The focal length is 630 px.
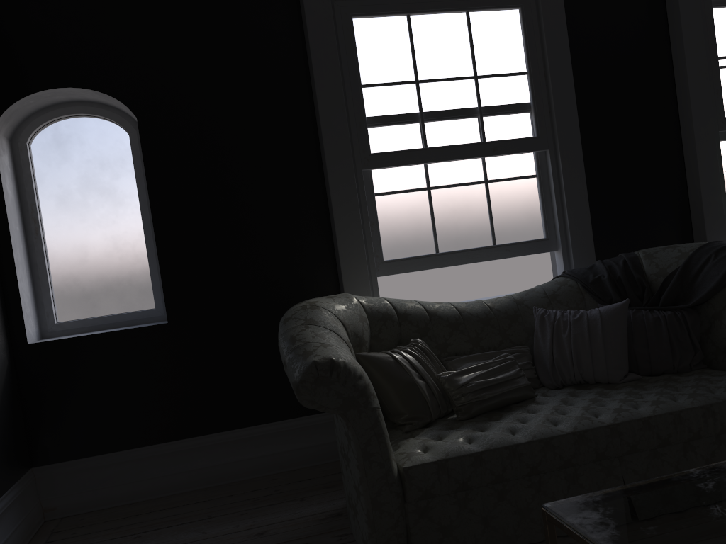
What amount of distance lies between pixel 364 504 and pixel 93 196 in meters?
2.86

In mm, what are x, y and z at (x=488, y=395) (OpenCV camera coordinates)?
(629, 555, 3140)

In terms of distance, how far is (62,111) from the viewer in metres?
4.14

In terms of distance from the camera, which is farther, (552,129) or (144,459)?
(552,129)

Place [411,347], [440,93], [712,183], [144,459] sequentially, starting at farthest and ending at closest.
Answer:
[712,183] > [440,93] > [144,459] > [411,347]

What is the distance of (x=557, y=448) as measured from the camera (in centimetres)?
277

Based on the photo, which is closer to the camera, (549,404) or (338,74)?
(549,404)

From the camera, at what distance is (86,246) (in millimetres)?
4215

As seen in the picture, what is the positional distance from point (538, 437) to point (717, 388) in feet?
3.37

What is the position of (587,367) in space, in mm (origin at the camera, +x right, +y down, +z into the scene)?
(1226, 452, 3434)

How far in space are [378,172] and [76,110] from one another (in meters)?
2.04

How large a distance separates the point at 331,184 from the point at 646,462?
2.42 metres

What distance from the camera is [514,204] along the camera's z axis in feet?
14.7

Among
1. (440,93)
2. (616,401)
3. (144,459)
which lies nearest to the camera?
(616,401)

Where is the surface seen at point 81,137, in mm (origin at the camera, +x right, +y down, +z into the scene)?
(-1880, -988, 4205)

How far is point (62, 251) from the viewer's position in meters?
4.19

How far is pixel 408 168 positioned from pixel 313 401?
223cm

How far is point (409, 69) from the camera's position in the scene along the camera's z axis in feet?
13.9

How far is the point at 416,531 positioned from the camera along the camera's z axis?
2650mm

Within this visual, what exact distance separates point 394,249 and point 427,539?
210 cm

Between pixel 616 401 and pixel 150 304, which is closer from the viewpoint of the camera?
pixel 616 401

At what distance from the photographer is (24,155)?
4.09m

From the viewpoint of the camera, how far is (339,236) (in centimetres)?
409
